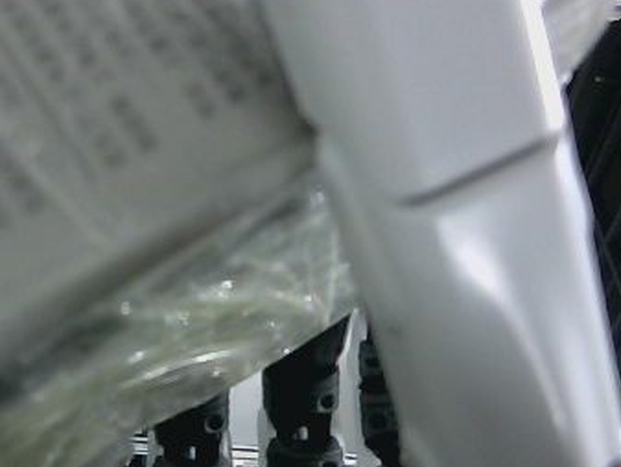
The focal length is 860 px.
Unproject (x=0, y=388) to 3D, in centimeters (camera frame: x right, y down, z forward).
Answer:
(-4.4, 2.2, 11.8)

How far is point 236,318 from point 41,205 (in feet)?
0.13

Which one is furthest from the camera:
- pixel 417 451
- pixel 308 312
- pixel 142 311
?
pixel 308 312

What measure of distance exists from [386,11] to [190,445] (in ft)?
0.43

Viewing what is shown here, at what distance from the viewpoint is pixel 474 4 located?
94 mm

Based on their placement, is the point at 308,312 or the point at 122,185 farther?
the point at 308,312

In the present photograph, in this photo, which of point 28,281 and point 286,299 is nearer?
point 28,281

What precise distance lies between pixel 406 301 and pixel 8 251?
49 millimetres

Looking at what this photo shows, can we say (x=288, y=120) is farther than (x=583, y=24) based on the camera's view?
No

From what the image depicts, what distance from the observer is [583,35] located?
0.461 ft

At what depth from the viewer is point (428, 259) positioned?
3.69 inches

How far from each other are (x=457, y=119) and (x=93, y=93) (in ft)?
0.16

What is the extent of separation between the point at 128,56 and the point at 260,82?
18mm

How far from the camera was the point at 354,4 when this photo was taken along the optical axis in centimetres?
9.2

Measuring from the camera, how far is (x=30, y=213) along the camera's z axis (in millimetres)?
105

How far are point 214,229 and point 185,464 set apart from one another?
0.10 metres

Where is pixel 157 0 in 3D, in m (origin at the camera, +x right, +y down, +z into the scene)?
(-0.021, -0.031, 0.115)

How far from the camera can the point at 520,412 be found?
0.309 ft

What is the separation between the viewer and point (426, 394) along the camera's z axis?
0.10 metres

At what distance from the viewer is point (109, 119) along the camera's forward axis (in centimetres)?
11.0

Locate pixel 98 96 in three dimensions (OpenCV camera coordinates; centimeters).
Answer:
(-2.8, -1.8, 11.0)

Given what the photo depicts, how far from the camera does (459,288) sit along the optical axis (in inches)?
3.68

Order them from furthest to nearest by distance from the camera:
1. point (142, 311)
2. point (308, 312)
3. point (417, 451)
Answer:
point (308, 312)
point (142, 311)
point (417, 451)
